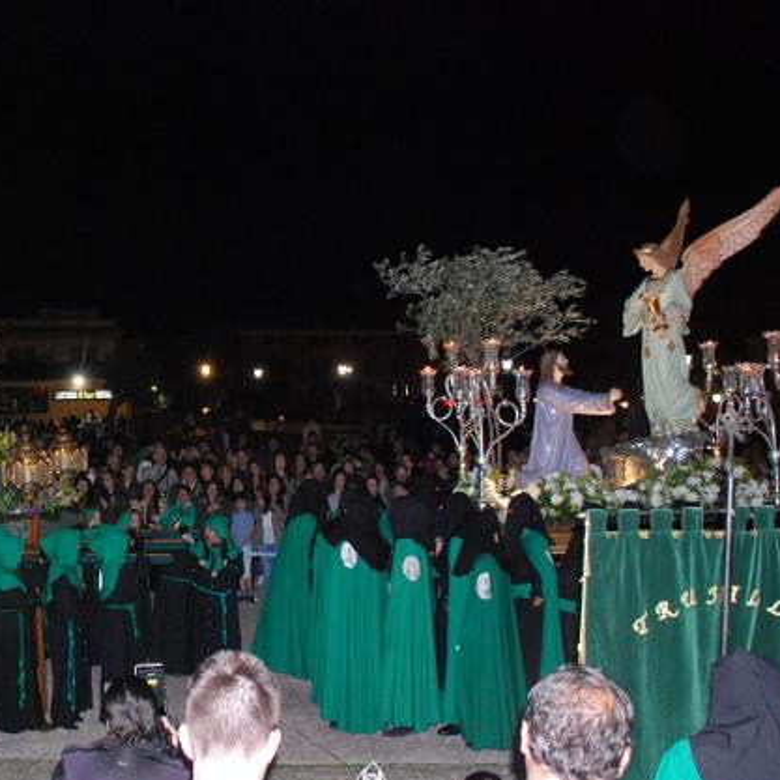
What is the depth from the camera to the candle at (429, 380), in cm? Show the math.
Edge pixels: (429, 365), (427, 400)
Physical size parallel to the image plane ≈ 33.3 cm
Size in pixels = √((429 - 427)² + (400 - 365)²) = 35 px
Focal length ≈ 1020 px
Depth = focal length × physical size / size in pixels = 1020 × 33.3 / 35 = 970.5 cm
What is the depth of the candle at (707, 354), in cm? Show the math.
Edge pixels: (709, 339), (706, 372)
Physical size parallel to the image plane ≈ 29.6 cm
Size in pixels = √((709 - 706)² + (372 - 339)²) = 33 px
Depth = focal length × physical size / size in pixels = 1020 × 29.6 / 33 = 914.9 cm
